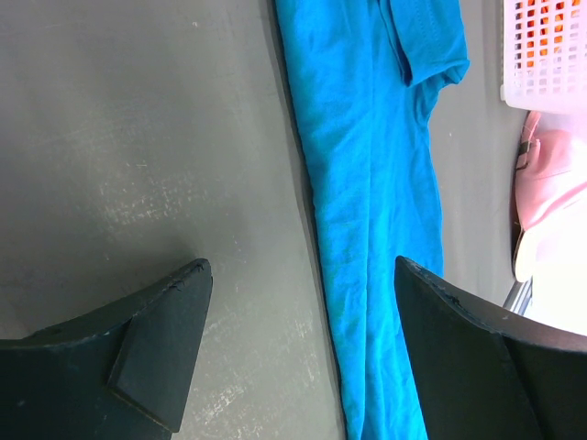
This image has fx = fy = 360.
- i need the depth for the surface at <238, 48>
- about 0.155 m
- How far back from the lens is the surface at <447, 386>?
- about 0.093 m
- Range to the surface at <497, 262>?
- about 0.520 m
- the surface at <469, 268> further than 0.2 m from cam
- yep
- I wonder if the surface at <467, 392> is further away from the camera than the surface at <197, 52>.
- nope
- How much distance separates the camera from the surface at <509, 222>?
- about 0.549 m
- I'm wondering how far the surface at <447, 386> is from the surface at <238, 48>.
- about 0.148 m
